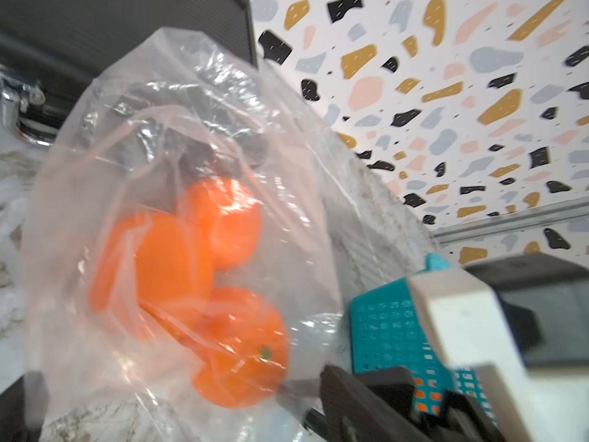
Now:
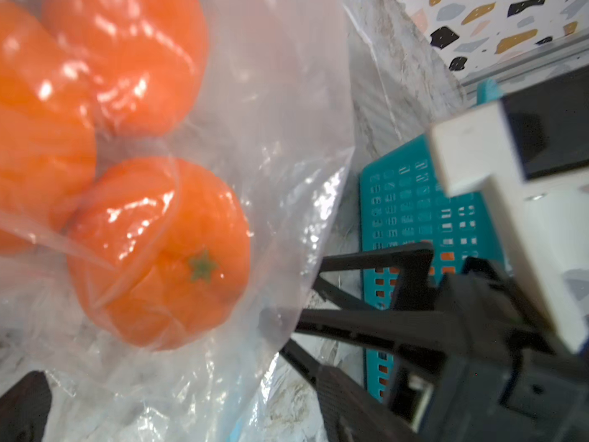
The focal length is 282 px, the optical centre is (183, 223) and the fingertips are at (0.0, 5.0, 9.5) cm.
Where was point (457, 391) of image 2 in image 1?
out of view
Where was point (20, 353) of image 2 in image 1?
[118, 403]
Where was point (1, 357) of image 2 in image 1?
[107, 404]
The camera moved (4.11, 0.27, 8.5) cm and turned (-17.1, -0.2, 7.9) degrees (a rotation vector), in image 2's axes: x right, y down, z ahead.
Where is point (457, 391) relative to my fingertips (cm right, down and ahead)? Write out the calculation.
Match in image 1: out of view, so can't triangulate
Depth ≈ 9.6 cm
Right of the camera ≈ 9.3 cm
Down from the camera ≈ 5.3 cm
From the fingertips = (right, down, depth) − fingertips = (9.3, 5.3, 9.6) − (0.0, 5.0, 9.5) = (9.3, 0.3, 0.1) cm
Between the fingers? no
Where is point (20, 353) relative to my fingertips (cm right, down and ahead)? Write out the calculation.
Match in image 1: (118, 403)
Lens distortion: small
Corrected for the turn = (118, 403) rotated by (17.1, 0.2, -7.9) degrees = (144, 307)
Disparity in x = 144 − 20 = 124 px
Pixels from centre = 144 − 183 = -39 px
Depth = (focal length × move right − pixels from centre × move ahead) / disparity = (282 × 4.11 − (-39) × 8.5) / 124 = (1159.02 − (-331.5)) / 124 = 1490.52 / 124 = 12.0 cm
Right of the camera ≈ -6.9 cm
Down from the camera ≈ 5.2 cm
From the fingertips = (right, down, depth) − fingertips = (-6.9, 5.2, 12.0) − (0.0, 5.0, 9.5) = (-6.9, 0.2, 2.5) cm
Between the fingers? no
